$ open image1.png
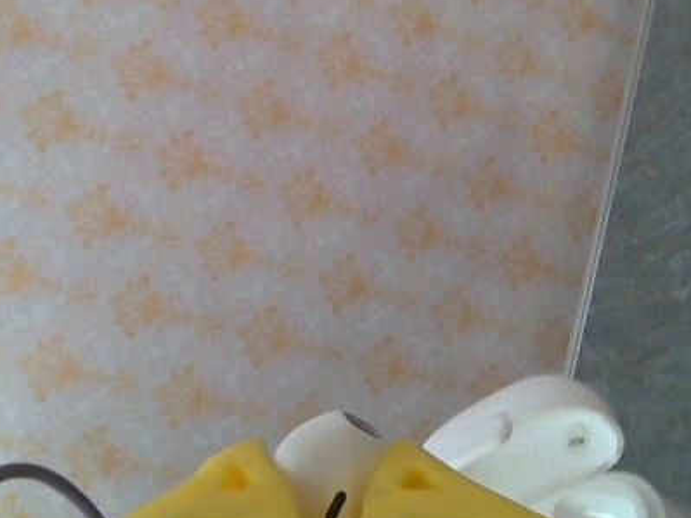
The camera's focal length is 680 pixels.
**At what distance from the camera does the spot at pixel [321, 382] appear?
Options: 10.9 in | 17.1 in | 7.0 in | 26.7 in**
26.7 in

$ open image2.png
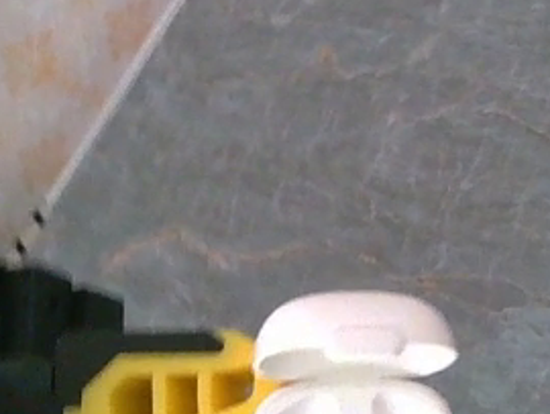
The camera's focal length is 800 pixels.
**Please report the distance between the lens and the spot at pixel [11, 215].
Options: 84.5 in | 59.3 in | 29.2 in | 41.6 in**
29.2 in

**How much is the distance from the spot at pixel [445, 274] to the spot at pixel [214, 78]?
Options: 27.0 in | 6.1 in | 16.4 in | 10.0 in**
10.0 in

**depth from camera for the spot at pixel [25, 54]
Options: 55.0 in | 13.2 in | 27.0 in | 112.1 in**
27.0 in

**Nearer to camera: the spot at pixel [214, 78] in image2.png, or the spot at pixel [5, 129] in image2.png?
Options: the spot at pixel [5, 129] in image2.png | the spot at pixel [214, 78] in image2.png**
the spot at pixel [214, 78] in image2.png

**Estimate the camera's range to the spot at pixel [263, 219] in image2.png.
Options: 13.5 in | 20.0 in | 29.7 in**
20.0 in

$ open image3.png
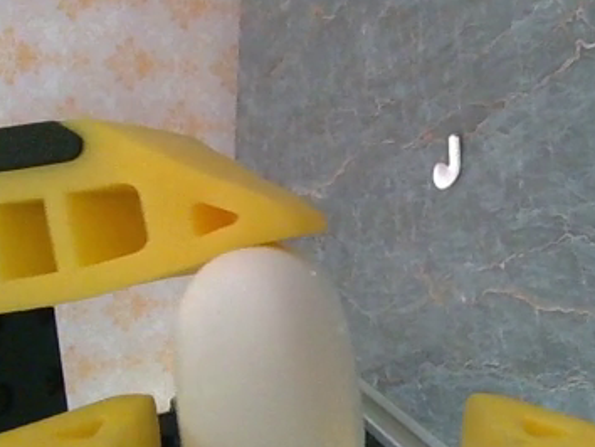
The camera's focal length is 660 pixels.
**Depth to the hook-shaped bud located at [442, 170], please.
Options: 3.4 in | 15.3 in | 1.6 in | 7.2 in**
15.3 in

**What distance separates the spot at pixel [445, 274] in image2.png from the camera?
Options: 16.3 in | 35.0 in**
16.3 in

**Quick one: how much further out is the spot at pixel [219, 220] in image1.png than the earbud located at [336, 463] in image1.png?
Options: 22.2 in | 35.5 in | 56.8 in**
22.2 in

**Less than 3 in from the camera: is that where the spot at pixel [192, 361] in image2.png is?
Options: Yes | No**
No

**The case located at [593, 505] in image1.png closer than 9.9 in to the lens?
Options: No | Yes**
Yes

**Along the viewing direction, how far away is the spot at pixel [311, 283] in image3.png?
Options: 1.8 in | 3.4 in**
3.4 in

